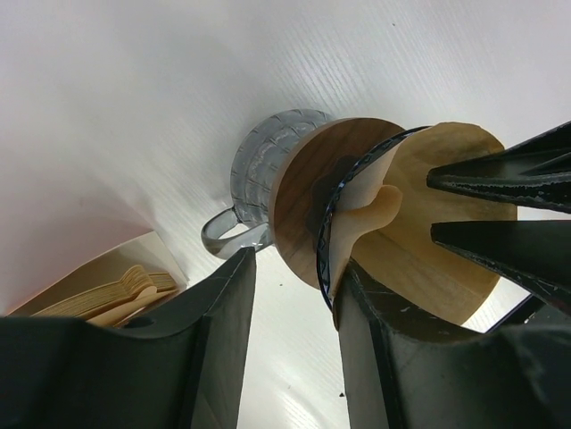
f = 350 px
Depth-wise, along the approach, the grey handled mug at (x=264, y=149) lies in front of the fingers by 11cm.
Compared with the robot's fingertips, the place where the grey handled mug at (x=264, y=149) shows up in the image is higher.
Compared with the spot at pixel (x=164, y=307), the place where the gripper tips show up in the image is higher.
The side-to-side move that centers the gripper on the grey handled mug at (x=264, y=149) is 2cm left.
